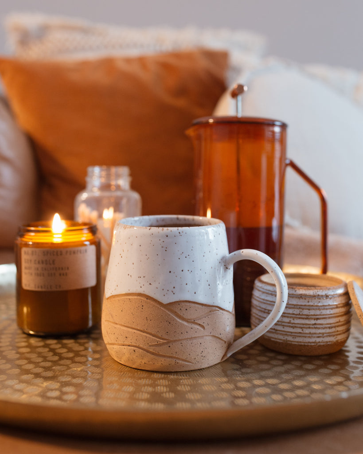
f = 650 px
| larger camera distance the speckled ceramic mug or the amber glass french press carafe | amber glass french press carafe |
| the speckled ceramic mug at (175, 293) → the amber glass french press carafe at (246, 190) length (millimetres) | 136 |
| the cream pillow at (122, 40) distance to camera (millimetres) | 1053 |
| direct distance the spot at pixel (310, 363)–the cream pillow at (122, 40) (millimetres) | 737 |
| the spot at pixel (310, 363) distance to camera (millimetres) | 466 |
| estimated depth of the spot at pixel (284, 34) (millimetres) | 1315 |
